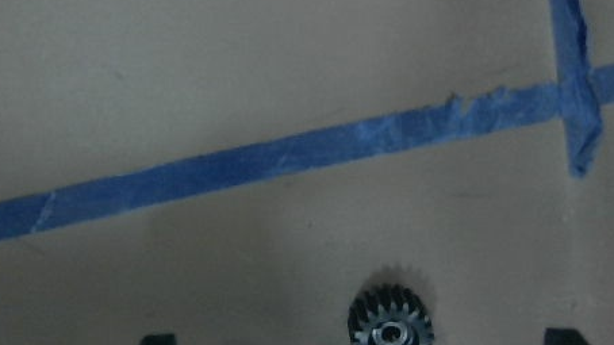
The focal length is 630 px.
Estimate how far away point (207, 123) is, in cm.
15.7
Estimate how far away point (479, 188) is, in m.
0.164
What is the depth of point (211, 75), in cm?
15.5
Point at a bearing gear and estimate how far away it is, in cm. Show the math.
Location: (390, 322)
Edge pixels: (351, 341), (431, 321)
Size in pixels = sqrt((431 - 351)^2 + (341 - 321)^2) = 82 px
Real size: about 2.2 cm
Distance = focal length * real size / size in pixels = 630 * 2.2 / 82 = 16.9 cm
